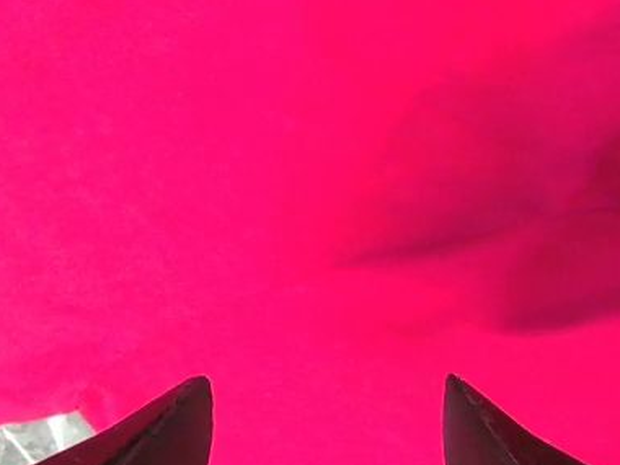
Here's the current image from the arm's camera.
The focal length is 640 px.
gripper advance to level with the red cloth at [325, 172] = 5.1 cm
